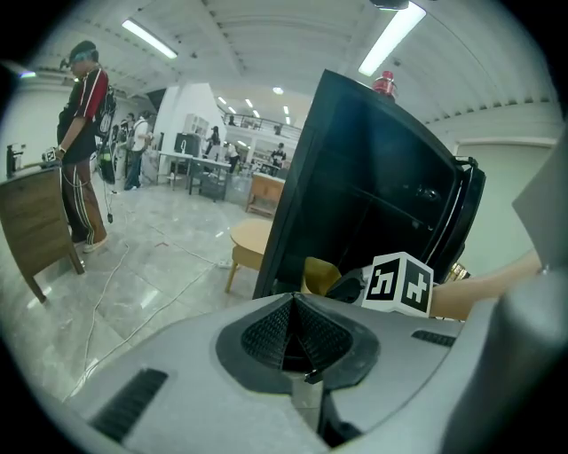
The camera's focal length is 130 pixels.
far object point 267,195 vs the round wooden stool at pixel 250,238: point 267,195
the container at pixel 320,272 distance from viewpoint: 43.0 centimeters
point 235,212 depth: 218.5 centimeters
front-most of point 229,215, point 242,298: point 242,298
point 161,227 depth estimate: 118.6 centimeters
distance from camera to point 177,164: 226.5 centimeters
sensor-to-point 213,308 distance: 72.1 centimeters
